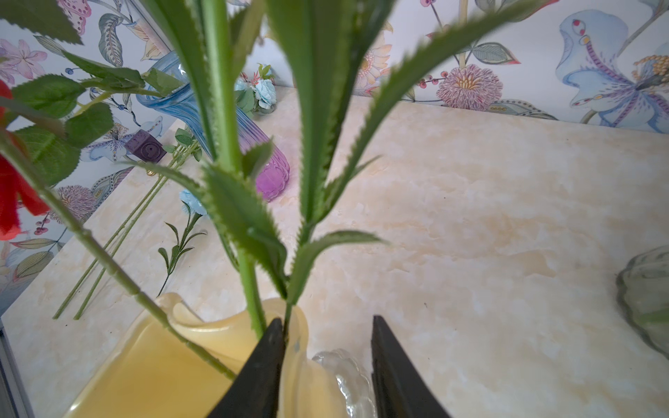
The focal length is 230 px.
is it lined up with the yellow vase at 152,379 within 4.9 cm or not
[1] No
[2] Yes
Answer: [1] No
